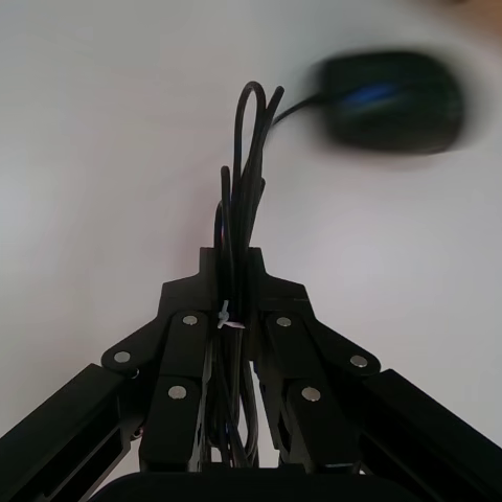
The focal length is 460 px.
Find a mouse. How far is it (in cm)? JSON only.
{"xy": [390, 101], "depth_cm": 24.5}
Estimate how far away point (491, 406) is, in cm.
27.9
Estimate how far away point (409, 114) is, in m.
0.25
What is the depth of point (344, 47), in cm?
26.7
